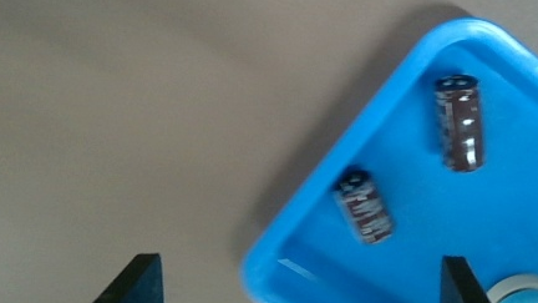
Q1. Tell me the gap between the fingertips and the tray at x=303, y=267. I need it in centimeters. Roughly is fine.
A1. 23

